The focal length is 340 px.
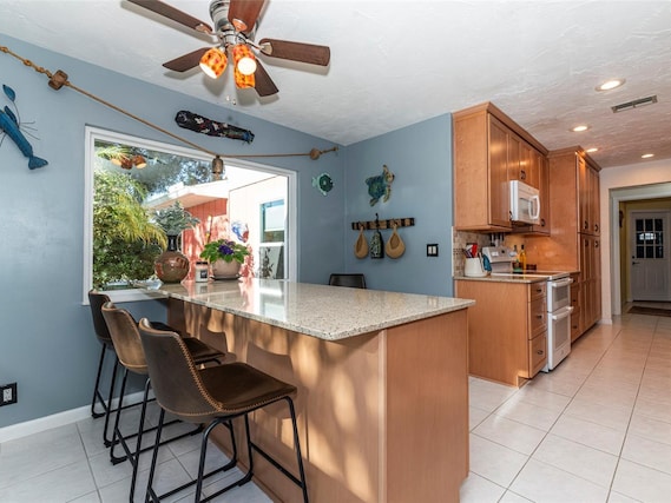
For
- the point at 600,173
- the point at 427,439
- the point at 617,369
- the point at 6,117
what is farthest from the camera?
the point at 600,173

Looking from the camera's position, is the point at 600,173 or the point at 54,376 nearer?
the point at 54,376

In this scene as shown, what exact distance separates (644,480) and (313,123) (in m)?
3.55

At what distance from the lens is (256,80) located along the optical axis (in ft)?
6.56

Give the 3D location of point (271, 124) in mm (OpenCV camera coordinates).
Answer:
(-645, -1303, 3491)

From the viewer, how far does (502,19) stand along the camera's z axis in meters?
1.89

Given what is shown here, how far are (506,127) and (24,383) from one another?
4.34 m

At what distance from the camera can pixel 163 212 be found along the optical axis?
2589 mm

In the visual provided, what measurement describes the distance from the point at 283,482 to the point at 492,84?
2982 millimetres

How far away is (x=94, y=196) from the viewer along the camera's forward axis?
260 centimetres

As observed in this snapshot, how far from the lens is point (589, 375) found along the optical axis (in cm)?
299

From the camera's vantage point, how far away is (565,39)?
80.6 inches

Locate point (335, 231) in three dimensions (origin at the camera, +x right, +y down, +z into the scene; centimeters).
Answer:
(1, -24, 410)

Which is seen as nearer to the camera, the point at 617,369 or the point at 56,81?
the point at 56,81

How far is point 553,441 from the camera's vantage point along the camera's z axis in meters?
1.99

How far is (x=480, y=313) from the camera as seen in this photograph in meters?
3.03

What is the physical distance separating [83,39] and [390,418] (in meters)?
2.81

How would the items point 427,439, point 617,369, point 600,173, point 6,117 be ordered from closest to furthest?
1. point 427,439
2. point 6,117
3. point 617,369
4. point 600,173

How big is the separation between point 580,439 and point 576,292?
8.53 feet

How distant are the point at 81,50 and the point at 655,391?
4907 mm

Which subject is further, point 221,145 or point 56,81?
point 221,145

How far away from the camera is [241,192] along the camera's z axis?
3.85m

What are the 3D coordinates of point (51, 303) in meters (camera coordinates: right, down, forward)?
(-1.89, 0.35, 2.33)
